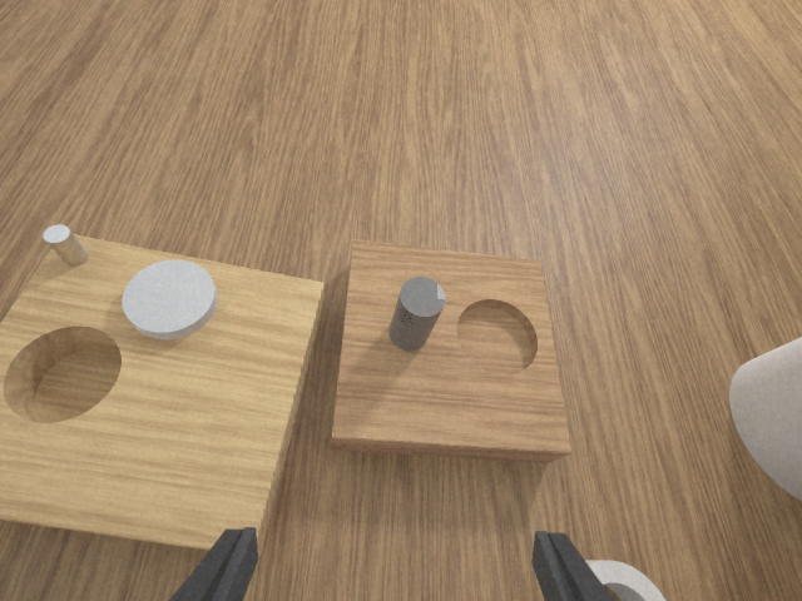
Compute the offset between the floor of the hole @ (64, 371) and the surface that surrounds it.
2 cm
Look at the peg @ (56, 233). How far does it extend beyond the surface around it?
2 cm
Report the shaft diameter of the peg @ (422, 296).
2 cm
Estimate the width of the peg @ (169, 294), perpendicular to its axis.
4 cm
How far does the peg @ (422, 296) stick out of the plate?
4 cm
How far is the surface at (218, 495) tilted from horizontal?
0°
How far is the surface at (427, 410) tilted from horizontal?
0°
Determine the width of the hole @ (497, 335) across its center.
4 cm
